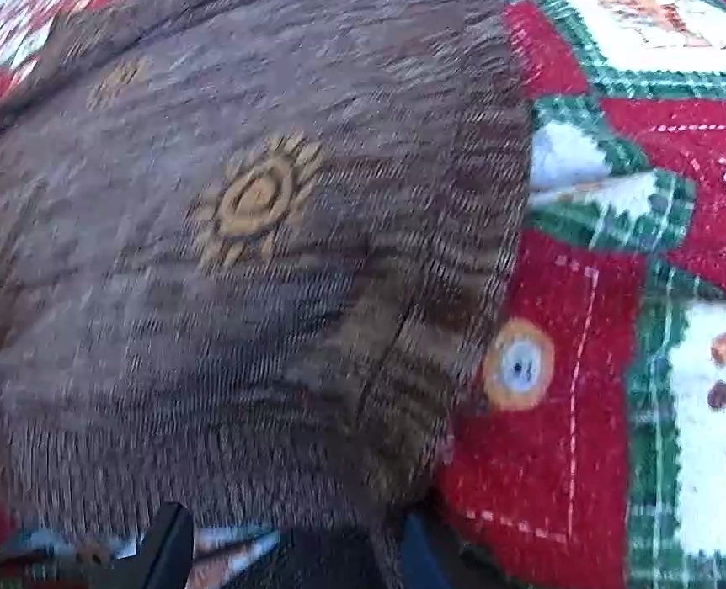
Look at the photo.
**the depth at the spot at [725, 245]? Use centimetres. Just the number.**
11.5

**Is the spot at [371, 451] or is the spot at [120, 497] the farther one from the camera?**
spot at [120, 497]

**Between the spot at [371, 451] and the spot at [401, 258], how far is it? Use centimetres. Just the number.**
5.5

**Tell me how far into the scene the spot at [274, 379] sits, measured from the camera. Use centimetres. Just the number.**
15.5

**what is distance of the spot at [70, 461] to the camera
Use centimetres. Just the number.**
16.4

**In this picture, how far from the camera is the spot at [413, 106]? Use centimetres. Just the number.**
17.7

